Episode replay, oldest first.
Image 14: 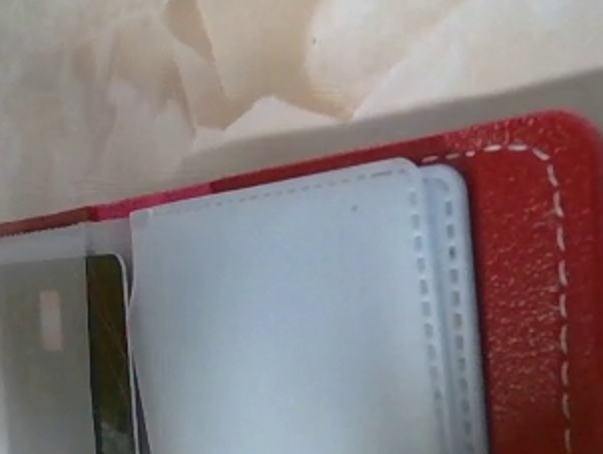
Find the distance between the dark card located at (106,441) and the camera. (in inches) 5.2 in.
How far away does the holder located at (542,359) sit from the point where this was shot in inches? 2.8 in.
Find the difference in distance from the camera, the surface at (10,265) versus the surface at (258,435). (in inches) 2.4 in.
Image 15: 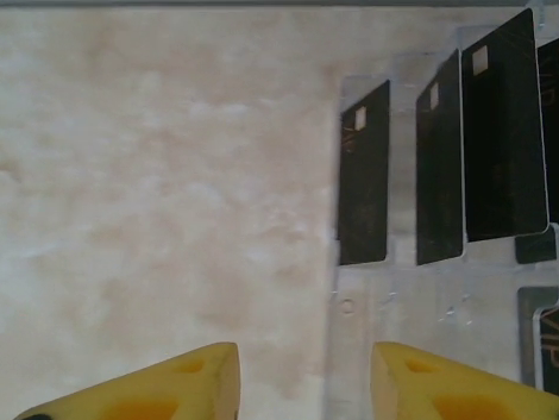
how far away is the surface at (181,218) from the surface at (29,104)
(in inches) 5.1 in.
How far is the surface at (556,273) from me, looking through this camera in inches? 6.0 in.
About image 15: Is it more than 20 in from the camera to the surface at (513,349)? No.
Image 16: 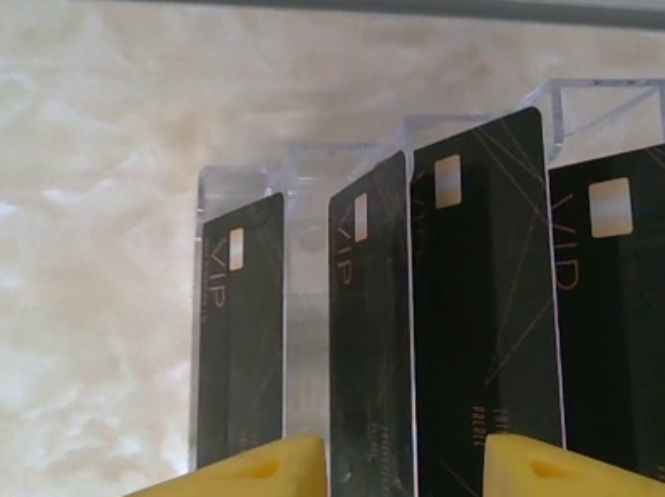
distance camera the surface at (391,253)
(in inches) 5.6 in.
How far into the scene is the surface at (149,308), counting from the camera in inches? 8.0 in.
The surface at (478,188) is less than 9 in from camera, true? Yes.
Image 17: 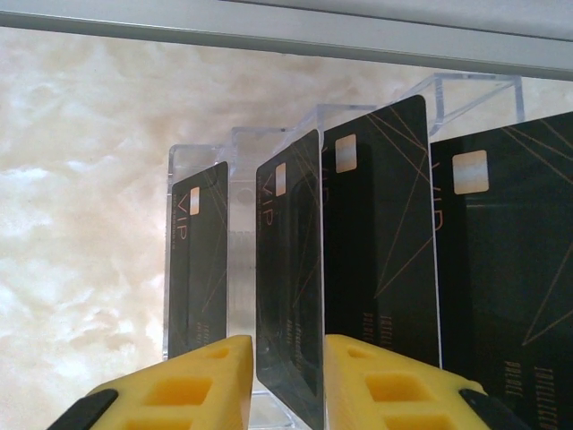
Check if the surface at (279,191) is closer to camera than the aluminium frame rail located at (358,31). Yes.
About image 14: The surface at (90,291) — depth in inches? 5.3 in.
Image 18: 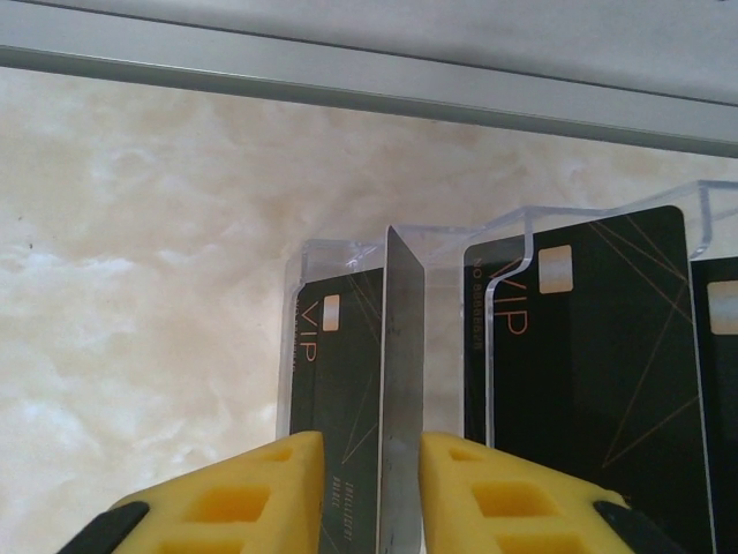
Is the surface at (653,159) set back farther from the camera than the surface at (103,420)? Yes.
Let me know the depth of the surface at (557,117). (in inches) 8.5 in.
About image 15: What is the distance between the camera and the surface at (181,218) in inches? 10.6 in.
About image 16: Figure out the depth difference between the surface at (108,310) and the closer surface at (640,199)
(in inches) 3.4 in.
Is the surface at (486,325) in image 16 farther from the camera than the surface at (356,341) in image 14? Yes.
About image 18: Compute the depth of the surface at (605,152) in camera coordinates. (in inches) 7.8 in.
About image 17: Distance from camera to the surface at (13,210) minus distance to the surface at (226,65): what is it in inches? -1.0 in.
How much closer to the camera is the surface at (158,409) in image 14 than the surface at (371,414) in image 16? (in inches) 1.1 in.
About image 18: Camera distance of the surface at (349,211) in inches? 6.8 in.
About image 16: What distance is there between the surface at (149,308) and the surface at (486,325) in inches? 4.5 in.
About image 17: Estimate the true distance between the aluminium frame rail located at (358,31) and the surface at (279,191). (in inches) 5.7 in.
